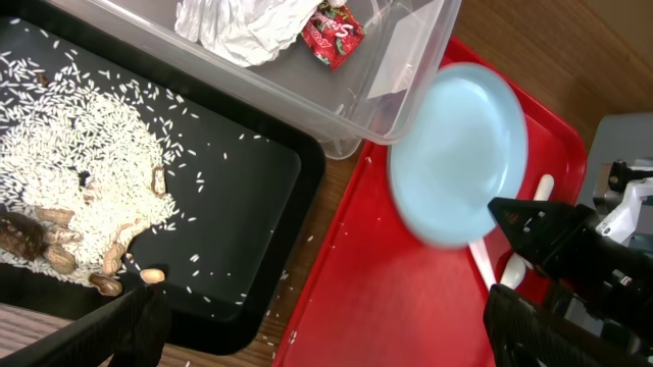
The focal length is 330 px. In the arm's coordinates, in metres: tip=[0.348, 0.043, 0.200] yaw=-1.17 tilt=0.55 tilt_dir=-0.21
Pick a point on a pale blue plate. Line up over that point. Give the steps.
Pale blue plate: at (456, 161)
Spot straight below the gripper: (247, 219)
Gap right in the image ~ 0.225 m
Gap up in the image ~ 0.057 m
Image right, in the arm's axes = (cos(yaw), sin(yaw)) = (cos(-1.17), sin(-1.17)) = (0.390, -0.921)
Image up, in the arm's axes = (-sin(yaw), cos(yaw)) = (0.921, 0.390)
Move = gap right * image right + gap up * image up = 0.225 * (0.390, -0.921) + 0.057 * (0.921, 0.390) = (0.140, -0.185) m
Goal = tip + move = (0.348, 0.043) + (0.140, -0.185) = (0.488, -0.142) m
Length of the move = sqrt(0.140**2 + (-0.185)**2) = 0.232 m
Lined up already (within 0.02 m)? 0.232 >= 0.02, so no
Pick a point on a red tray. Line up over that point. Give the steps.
Red tray: at (389, 312)
Spot straight below the gripper: (247, 219)
Gap right in the image ~ 0.145 m
Gap up in the image ~ -0.103 m
Image right, in the arm's axes = (cos(yaw), sin(yaw)) = (cos(-1.17), sin(-1.17)) = (0.390, -0.921)
Image up, in the arm's axes = (-sin(yaw), cos(yaw)) = (0.921, 0.390)
Move = gap right * image right + gap up * image up = 0.145 * (0.390, -0.921) + (-0.103) * (0.921, 0.390) = (-0.038, -0.174) m
Goal = tip + move = (0.348, 0.043) + (-0.038, -0.174) = (0.310, -0.131) m
Length of the move = sqrt((-0.038)**2 + (-0.174)**2) = 0.178 m
Lined up already (within 0.02 m)? 0.178 >= 0.02, so no
